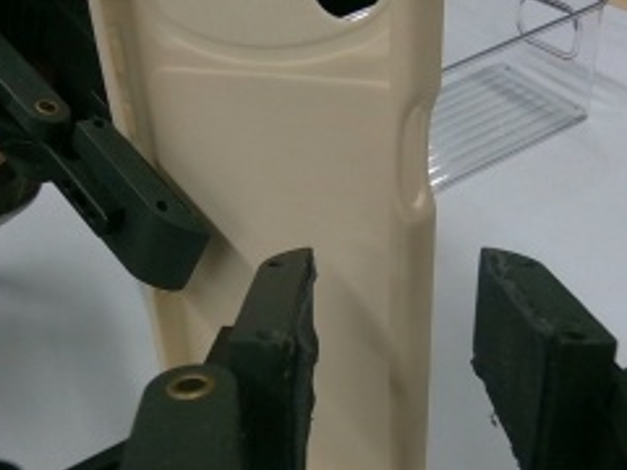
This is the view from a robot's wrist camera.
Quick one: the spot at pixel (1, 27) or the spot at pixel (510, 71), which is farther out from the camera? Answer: The spot at pixel (510, 71), by depth.
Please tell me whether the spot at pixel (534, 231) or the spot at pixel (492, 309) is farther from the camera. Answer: the spot at pixel (534, 231)
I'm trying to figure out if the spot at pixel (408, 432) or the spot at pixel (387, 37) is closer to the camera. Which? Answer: It's the spot at pixel (387, 37).
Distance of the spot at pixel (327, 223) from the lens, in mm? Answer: 119 mm from the camera.
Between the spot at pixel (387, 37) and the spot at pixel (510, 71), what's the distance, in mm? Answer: Best guess: 339 mm.
